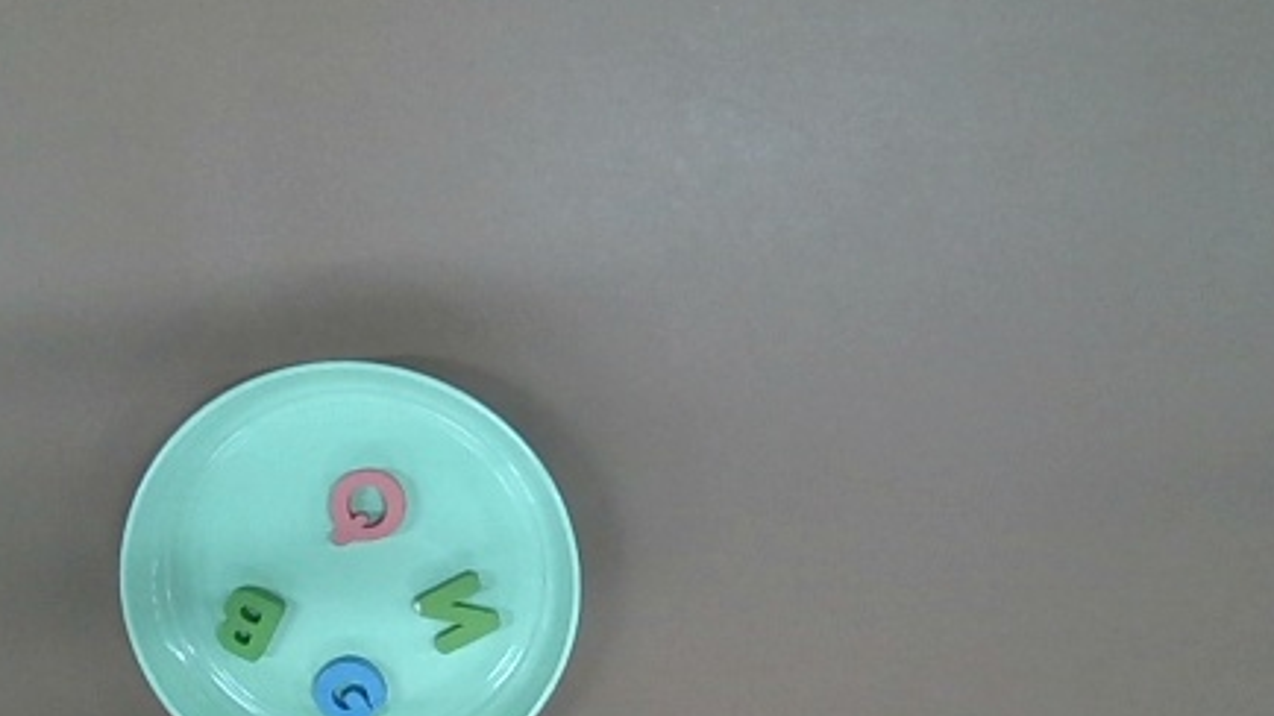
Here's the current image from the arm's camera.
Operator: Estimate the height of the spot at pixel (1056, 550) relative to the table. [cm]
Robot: 0.0 cm
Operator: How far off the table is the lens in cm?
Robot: 49.6 cm
